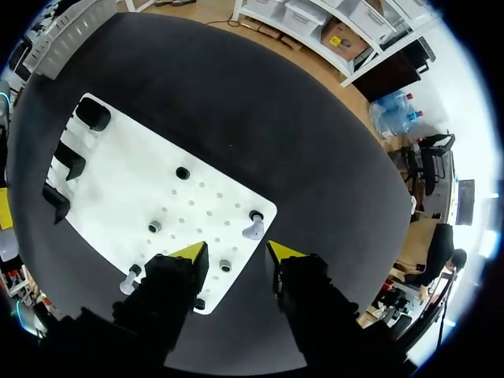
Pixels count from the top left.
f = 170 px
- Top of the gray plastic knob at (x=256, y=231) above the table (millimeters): 39
